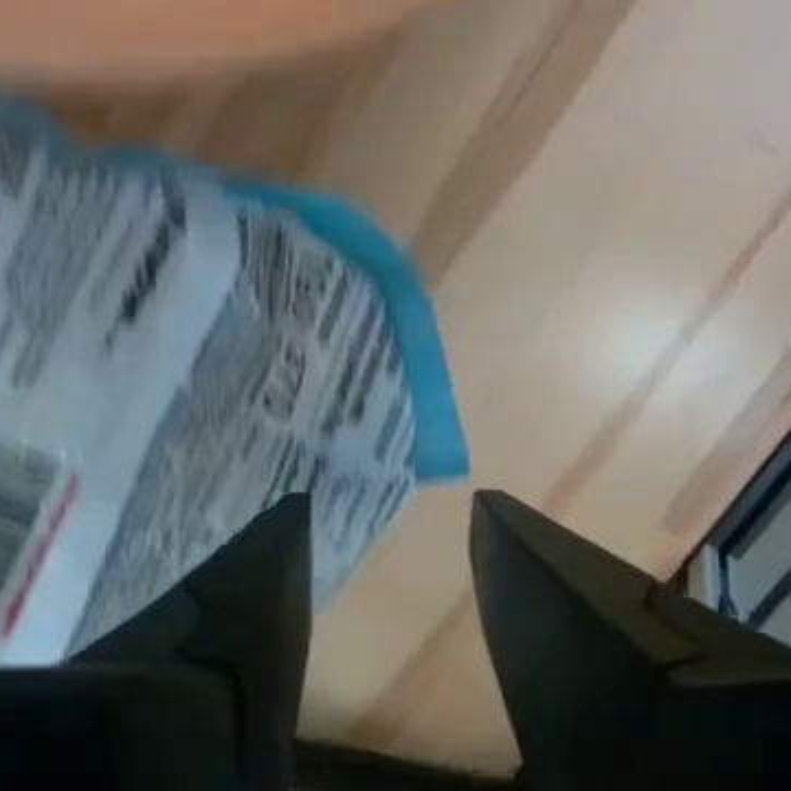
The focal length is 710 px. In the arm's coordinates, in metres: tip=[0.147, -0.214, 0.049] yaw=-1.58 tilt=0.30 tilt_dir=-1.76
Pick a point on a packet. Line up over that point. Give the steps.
Packet: pixel (69, 418)
Where the gripper would land: (381, 496)
Error right in the image ≈ -0.047 m
Error up in the image ≈ 0.016 m
Image right, in the arm's axes = (cos(yaw), sin(yaw)) = (cos(-1.58), sin(-1.58)) = (-0.009, -1.000)
Image up, in the arm's axes = (-sin(yaw), cos(yaw)) = (1.000, -0.009)
Move = error right × image right + error up × image up = -0.047 × (-0.009, -1.000) + 0.016 × (1.000, -0.009) = (0.016, 0.047) m
Goal = tip + move = (0.147, -0.214) + (0.016, 0.047) = (0.163, -0.167) m
Distance to move = √(0.016² + 0.047²) = 0.050 m
Lined up before the move (within 0.02 m)? 0.050 ≥ 0.02, so no
